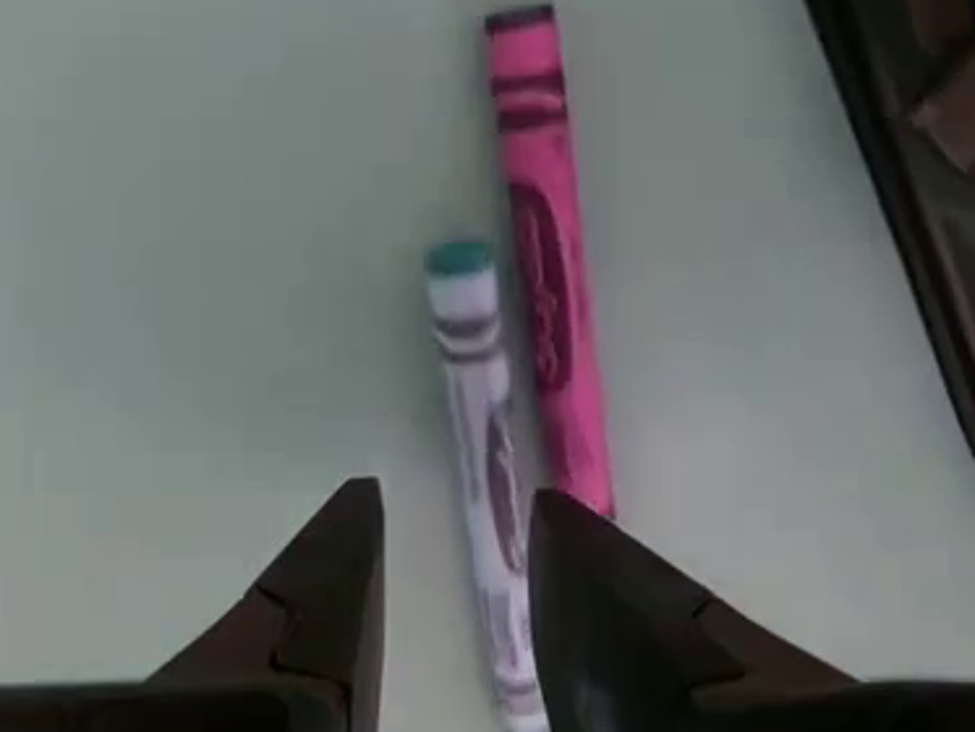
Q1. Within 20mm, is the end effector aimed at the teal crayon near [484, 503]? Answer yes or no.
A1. yes

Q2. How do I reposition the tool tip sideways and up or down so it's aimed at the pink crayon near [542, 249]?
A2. To face the pink crayon near [542, 249] head-on, the hand should translate 12mm to the right and 32mm up.

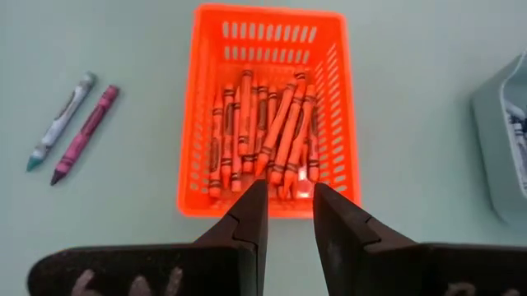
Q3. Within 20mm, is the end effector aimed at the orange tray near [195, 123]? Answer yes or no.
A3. no

